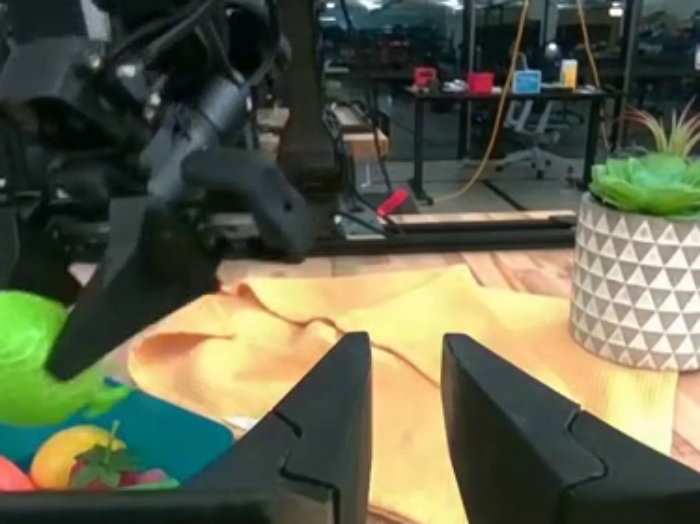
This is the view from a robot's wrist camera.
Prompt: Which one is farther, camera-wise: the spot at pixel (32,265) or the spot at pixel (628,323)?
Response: The spot at pixel (628,323).

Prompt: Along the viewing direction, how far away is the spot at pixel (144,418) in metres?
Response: Looks like 0.339 metres.

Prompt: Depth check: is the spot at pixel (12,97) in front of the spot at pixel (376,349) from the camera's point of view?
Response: Yes.

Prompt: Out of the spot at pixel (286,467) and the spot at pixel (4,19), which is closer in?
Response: The spot at pixel (286,467) sits closer.

